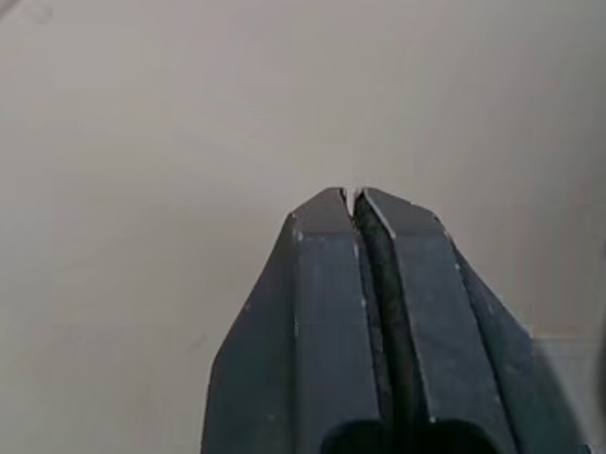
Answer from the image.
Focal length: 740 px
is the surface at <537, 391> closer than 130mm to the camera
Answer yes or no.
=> Yes.
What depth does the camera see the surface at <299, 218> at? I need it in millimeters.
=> 80mm.
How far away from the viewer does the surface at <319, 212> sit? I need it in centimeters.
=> 8.2cm.
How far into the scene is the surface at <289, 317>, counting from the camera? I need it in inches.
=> 2.7in.
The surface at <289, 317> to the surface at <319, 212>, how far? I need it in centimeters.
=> 1.6cm.
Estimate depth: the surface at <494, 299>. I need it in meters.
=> 0.072m.
